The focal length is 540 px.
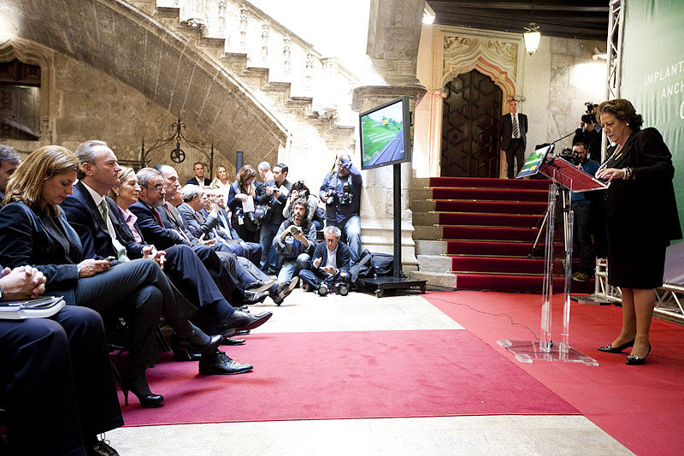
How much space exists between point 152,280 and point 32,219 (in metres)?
0.59

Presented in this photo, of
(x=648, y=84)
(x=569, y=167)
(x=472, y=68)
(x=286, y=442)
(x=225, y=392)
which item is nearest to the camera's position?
(x=286, y=442)

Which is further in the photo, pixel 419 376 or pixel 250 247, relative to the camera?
pixel 250 247

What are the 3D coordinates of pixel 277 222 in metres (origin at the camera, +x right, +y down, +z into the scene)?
(-0.83, -0.08, 6.99)

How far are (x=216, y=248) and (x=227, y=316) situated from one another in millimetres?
2176

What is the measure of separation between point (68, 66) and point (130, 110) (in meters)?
1.44

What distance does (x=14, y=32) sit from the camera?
1044 cm

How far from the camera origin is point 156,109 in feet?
35.7

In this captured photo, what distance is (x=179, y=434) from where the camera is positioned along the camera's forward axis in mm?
2143

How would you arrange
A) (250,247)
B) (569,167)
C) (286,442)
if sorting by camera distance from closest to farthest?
(286,442), (569,167), (250,247)

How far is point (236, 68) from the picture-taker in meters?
8.45

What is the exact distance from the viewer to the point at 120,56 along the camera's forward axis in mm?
9711

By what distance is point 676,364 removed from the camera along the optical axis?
3.38 meters

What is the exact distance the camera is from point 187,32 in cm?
835

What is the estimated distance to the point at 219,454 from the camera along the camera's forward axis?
196 cm

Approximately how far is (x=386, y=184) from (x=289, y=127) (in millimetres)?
2347

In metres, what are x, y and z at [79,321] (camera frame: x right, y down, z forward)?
(-0.88, 0.31, 1.82)

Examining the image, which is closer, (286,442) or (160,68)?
(286,442)

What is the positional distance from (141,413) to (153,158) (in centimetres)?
930

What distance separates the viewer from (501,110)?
11.7 m

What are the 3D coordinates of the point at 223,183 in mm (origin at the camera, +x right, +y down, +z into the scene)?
(-1796, -674, 8242)

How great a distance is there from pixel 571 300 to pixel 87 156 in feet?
16.3

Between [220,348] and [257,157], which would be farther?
[257,157]
